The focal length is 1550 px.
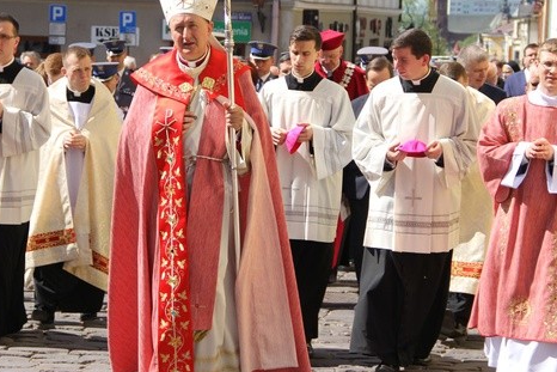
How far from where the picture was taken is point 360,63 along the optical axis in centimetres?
1386

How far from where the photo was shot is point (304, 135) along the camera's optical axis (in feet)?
31.0

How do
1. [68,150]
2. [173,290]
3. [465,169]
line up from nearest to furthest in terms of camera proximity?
[173,290] < [465,169] < [68,150]

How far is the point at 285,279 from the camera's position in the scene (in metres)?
7.72

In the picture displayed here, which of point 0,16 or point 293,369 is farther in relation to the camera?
point 0,16

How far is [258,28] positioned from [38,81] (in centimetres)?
2137

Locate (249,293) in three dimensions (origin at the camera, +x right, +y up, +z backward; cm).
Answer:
(-14, -53, -759)

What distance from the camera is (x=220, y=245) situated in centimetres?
756

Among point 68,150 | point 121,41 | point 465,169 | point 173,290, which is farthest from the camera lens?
point 121,41

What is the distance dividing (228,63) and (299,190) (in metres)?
2.23

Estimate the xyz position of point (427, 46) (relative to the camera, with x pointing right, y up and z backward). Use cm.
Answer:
(86, 81, -897)

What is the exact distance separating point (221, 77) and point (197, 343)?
132 cm

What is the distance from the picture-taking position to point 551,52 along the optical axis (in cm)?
843

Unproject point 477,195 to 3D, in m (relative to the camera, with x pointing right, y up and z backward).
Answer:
(1.31, -0.06, -10.25)

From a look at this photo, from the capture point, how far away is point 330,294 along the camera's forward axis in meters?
12.2

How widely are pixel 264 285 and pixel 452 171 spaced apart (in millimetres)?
1698

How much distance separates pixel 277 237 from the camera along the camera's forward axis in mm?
7731

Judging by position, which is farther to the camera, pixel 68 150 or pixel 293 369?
pixel 68 150

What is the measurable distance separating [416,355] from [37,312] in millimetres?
2732

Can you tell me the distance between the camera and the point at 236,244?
761 centimetres

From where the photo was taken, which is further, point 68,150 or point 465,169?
point 68,150

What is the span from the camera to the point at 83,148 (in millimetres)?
10709

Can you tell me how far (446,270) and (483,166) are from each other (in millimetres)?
889
